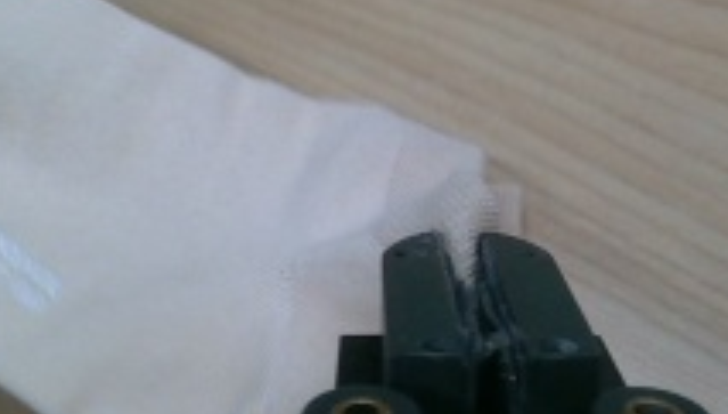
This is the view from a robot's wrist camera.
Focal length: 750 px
Q: distance camera the spot at 637,165
(Unit: centimeters) Return JSON.
A: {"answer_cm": 15.9}
Q: Work out whether the spot at 302,114 or the spot at 333,76 is the more distant one. Return JSON.
A: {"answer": "spot at 333,76"}
Q: Which has the larger distance to the camera, the spot at 719,148 or the spot at 459,80? Return JSON.
A: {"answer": "spot at 459,80"}
Q: Please report the distance between the lens and the spot at 39,196. (Unit: centimeters) Return JSON.
A: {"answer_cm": 15.0}
Q: i need the depth for the spot at 524,111
(Unit: centimeters) Return JSON.
A: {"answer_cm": 17.5}
Q: Can you measure the spot at 637,165 to the spot at 524,111? (Unit: centimeters) Return JSON.
A: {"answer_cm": 3.0}
Q: Checking: how far is the spot at 333,76 from the spot at 459,80? (Unit: centimeters) Return JSON.
A: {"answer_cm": 3.4}
